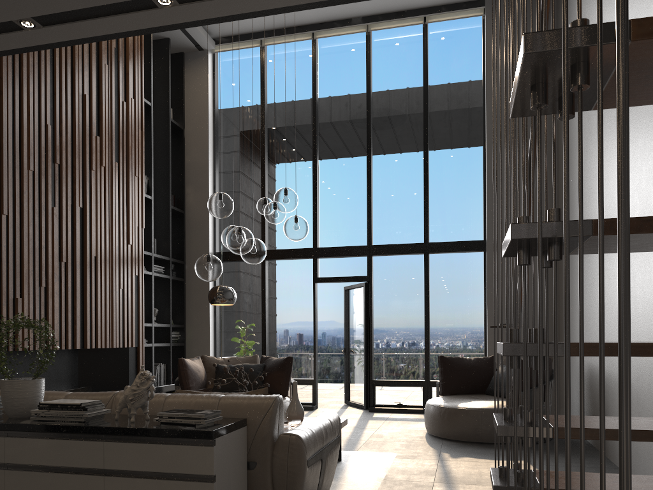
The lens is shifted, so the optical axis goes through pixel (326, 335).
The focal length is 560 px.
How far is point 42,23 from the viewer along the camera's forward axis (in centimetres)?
271

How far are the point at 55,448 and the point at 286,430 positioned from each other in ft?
6.96

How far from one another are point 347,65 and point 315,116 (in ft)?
3.04

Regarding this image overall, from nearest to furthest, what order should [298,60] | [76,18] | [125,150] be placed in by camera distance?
[76,18] → [125,150] → [298,60]

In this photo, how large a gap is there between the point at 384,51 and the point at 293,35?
1465 millimetres

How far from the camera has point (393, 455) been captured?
5.22m

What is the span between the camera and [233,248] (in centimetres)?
465

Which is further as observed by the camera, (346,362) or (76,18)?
(346,362)

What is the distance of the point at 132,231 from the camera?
732 centimetres

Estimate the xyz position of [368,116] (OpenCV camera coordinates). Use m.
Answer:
(0.64, -3.34, 8.50)

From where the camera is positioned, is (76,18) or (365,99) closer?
(76,18)

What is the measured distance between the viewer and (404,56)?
27.8ft

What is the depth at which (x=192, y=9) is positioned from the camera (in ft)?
8.49

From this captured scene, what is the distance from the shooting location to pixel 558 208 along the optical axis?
1045 mm

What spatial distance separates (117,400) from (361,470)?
2.22m

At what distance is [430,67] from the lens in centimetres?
838

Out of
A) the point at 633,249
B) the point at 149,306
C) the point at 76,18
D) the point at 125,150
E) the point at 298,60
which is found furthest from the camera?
the point at 298,60

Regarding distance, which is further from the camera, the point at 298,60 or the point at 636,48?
the point at 298,60

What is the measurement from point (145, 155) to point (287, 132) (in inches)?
88.9

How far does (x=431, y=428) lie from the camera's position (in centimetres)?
623

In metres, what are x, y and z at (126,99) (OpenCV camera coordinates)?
(-2.59, -3.07, 7.24)

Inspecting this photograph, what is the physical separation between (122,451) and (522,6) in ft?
7.84

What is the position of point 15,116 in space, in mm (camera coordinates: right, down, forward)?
(-3025, -2135, 5432)
